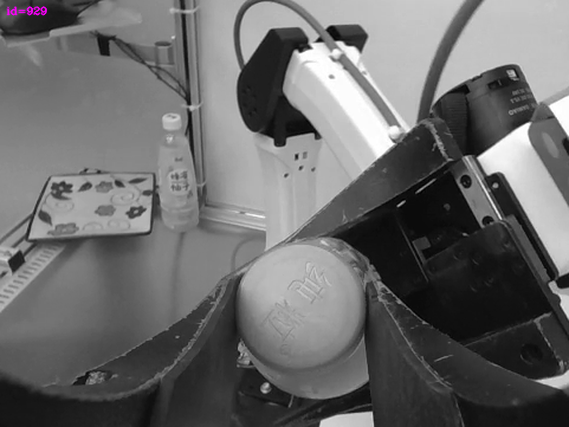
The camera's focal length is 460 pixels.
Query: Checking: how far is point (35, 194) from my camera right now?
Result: around 98.1 cm
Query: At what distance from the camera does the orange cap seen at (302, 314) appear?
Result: around 12.9 cm
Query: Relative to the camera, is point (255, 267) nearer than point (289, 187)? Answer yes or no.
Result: yes
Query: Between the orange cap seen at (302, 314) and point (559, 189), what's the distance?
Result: around 11.7 cm
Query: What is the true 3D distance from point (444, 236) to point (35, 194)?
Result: around 98.2 cm
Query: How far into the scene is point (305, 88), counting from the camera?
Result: around 40.3 cm
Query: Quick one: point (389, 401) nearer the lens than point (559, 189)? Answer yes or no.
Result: yes
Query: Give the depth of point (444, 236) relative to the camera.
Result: around 19.2 cm
